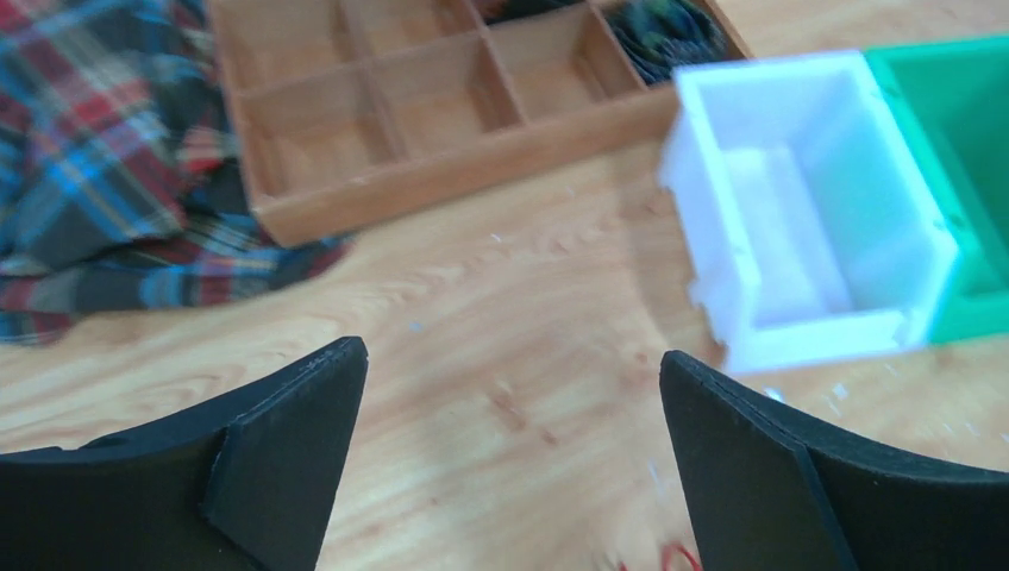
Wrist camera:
Query: how long the white bin @ x=821, y=244 in real life
Round it. Use a full sentence.
Result: End to end, the white bin @ x=821, y=244 spans about 19 centimeters.
Query: Report the depth value at the plaid cloth @ x=131, y=232. Round it. Use a full sentence.
Result: In this image, the depth of the plaid cloth @ x=131, y=232 is roughly 31 centimeters.
